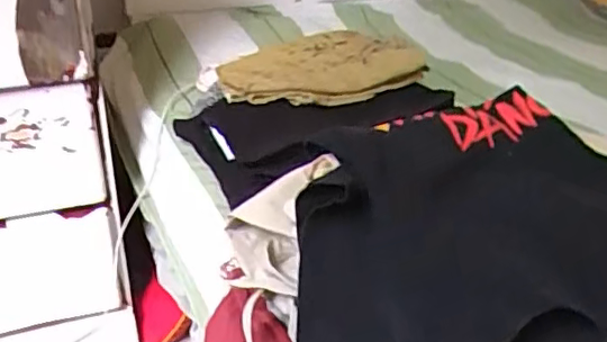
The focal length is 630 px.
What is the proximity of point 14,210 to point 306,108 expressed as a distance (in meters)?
0.424

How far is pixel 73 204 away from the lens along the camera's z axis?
891 millimetres

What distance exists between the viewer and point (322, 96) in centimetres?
84.9

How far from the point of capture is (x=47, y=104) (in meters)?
0.791

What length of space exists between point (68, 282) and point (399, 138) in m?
0.628

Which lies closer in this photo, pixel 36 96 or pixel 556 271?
pixel 556 271

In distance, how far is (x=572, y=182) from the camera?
48.0 cm

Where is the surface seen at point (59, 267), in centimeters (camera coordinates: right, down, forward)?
(-36.1, 14.2, 92.3)

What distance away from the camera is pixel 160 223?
0.976 meters

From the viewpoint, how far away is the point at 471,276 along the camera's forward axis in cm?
38.1

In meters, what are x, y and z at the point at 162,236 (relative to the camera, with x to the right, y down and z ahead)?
(-0.222, 0.104, 0.986)

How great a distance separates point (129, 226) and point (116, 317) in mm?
156

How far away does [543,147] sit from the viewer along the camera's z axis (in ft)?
1.717

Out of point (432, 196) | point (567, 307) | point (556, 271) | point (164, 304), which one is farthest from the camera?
point (164, 304)

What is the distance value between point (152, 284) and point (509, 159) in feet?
2.216

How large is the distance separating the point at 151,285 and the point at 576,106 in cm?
71.1

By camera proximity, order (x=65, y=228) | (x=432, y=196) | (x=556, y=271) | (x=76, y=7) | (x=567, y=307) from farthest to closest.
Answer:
(x=65, y=228)
(x=76, y=7)
(x=432, y=196)
(x=556, y=271)
(x=567, y=307)

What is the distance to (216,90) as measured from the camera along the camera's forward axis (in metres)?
0.892

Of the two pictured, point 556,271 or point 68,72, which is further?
point 68,72

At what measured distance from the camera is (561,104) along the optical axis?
0.926 meters

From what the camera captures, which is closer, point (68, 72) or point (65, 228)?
point (68, 72)

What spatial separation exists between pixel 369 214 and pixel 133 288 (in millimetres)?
693

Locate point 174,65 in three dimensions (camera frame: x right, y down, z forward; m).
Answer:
(-0.241, -0.197, 1.170)
